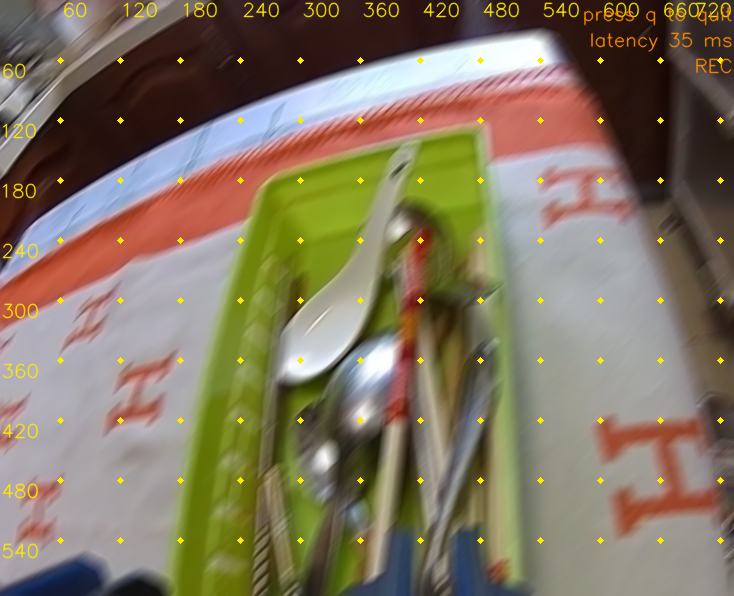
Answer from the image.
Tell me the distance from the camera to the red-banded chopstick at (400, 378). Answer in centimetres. Approx. 18.8cm.
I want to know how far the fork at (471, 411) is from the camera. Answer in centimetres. Approx. 17.4cm.
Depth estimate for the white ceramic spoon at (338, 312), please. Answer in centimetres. Approx. 23.1cm.
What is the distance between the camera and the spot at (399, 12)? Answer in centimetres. Approx. 76.4cm.
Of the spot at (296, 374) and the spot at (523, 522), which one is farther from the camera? The spot at (296, 374).
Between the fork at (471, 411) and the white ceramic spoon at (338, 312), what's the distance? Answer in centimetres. Approx. 8.3cm.
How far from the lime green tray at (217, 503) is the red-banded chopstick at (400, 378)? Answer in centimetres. Approx. 8.4cm.
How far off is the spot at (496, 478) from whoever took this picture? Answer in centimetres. Approx. 15.4cm.
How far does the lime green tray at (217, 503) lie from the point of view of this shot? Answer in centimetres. Approx. 17.3cm.
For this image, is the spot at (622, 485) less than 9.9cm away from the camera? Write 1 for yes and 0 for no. 0
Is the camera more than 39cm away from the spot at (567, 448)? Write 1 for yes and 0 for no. 0
